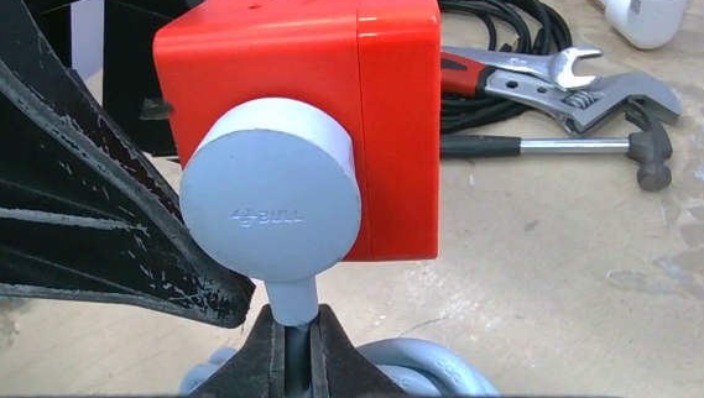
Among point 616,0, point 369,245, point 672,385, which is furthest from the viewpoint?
point 616,0

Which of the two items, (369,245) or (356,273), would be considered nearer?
(369,245)

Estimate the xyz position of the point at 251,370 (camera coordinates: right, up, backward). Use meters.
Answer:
(-0.018, -0.031, -0.094)

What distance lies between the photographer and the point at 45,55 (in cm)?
10.4

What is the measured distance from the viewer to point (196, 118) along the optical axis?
0.349 feet

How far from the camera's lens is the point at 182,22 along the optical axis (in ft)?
0.350

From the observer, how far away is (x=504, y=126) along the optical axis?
0.400m

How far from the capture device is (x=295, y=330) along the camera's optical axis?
0.393ft

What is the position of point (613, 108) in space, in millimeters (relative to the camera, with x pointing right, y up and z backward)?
(170, 59, -368)

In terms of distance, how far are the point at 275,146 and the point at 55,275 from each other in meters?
0.075

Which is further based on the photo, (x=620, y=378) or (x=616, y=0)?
(x=616, y=0)

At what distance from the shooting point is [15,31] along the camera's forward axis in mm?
98

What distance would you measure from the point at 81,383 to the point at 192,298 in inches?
10.95

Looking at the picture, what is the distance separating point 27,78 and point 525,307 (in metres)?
0.282

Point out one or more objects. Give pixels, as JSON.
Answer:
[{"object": "grey cord", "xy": [297, 300]}]

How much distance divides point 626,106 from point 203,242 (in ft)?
1.150

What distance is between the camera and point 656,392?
0.895ft

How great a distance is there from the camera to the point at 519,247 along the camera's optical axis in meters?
0.338
